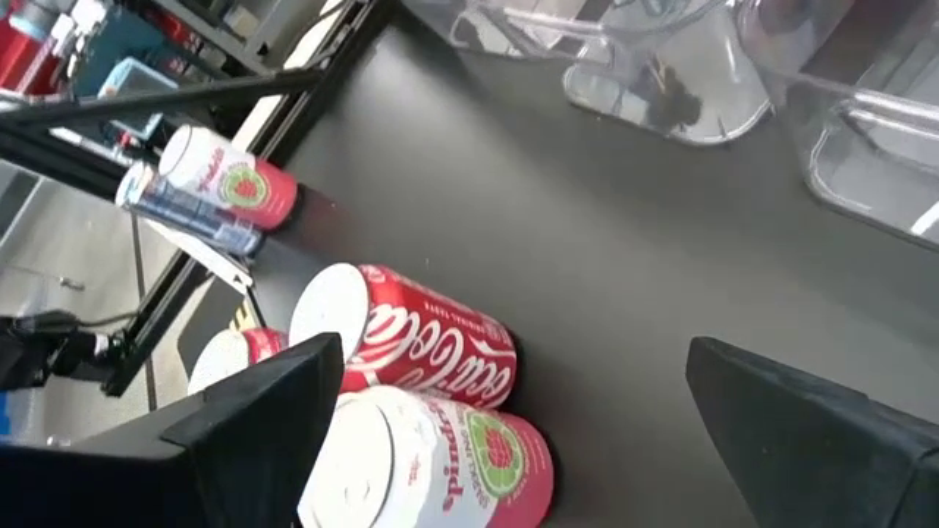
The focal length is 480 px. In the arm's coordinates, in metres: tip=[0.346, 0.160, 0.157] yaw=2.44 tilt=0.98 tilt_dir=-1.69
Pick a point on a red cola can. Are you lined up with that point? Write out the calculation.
Red cola can: pixel (433, 349)
Going straight down, the gripper lands at: (708, 409)
Error right in the picture ≈ -0.096 m
Error up in the picture ≈ 0.027 m
Picture right, in the arm's axes = (cos(yaw), sin(yaw)) = (cos(2.44), sin(2.44)) = (-0.764, 0.645)
Picture up, in the arm's axes = (-sin(yaw), cos(yaw)) = (-0.645, -0.764)
Move = error right × picture right + error up × picture up = -0.096 × (-0.764, 0.645) + 0.027 × (-0.645, -0.764) = (0.056, -0.083) m
New position = tip + move = (0.346, 0.160) + (0.056, -0.083) = (0.402, 0.077) m
Distance to move = √(0.056² + (-0.083)²) = 0.100 m
Lined up (within 0.02 m)? 0.100 ≥ 0.02, so no
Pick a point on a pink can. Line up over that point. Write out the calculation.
Pink can: pixel (442, 458)
Going straight down, the gripper lands at: (708, 409)
Error right in the picture ≈ -0.073 m
Error up in the picture ≈ -0.022 m
Picture right, in the arm's axes = (cos(yaw), sin(yaw)) = (cos(2.44), sin(2.44)) = (-0.764, 0.645)
Picture up, in the arm's axes = (-sin(yaw), cos(yaw)) = (-0.645, -0.764)
Move = error right × picture right + error up × picture up = -0.073 × (-0.764, 0.645) + (-0.022) × (-0.645, -0.764) = (0.070, -0.030) m
New position = tip + move = (0.346, 0.160) + (0.070, -0.030) = (0.416, 0.130) m
Distance to move = √(0.070² + (-0.030)²) = 0.076 m
Already lined up (within 0.02 m)? 0.076 ≥ 0.02, so no
